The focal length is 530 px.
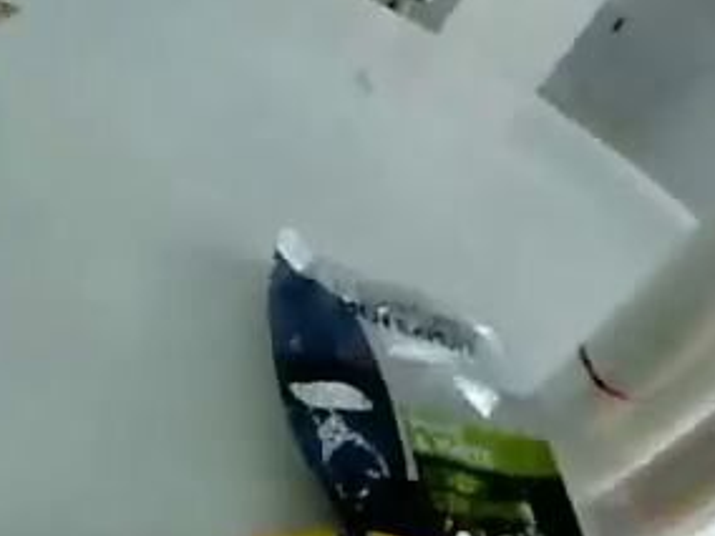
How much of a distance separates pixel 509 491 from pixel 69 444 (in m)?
0.13

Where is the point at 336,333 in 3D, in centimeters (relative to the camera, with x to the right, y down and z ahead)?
(-0.6, 1.8, 14.2)

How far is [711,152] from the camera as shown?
2.12 metres

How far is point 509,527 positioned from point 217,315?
114mm

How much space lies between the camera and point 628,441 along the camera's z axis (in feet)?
0.61

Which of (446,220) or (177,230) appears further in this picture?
(446,220)

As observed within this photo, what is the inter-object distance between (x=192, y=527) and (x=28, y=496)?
0.04 m

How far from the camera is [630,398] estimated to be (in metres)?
0.18

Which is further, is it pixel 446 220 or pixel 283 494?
pixel 446 220

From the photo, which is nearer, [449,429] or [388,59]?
[449,429]

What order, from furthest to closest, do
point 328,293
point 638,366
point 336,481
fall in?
point 638,366, point 328,293, point 336,481

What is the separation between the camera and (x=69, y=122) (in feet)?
0.65

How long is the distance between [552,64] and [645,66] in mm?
623

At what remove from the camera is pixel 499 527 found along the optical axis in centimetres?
14.5

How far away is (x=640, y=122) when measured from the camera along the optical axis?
253.7cm

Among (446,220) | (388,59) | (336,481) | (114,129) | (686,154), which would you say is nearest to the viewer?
(336,481)

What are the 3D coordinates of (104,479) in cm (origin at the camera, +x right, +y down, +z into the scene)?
(-5.9, 4.9, 10.7)

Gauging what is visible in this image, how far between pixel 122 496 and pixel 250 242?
0.373 ft

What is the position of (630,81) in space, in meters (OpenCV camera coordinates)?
(1.559, -1.080, 2.637)

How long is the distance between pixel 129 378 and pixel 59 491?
1.54 inches

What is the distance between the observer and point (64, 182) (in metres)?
0.17

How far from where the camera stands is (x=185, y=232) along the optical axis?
186 mm

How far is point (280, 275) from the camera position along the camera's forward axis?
0.486 feet
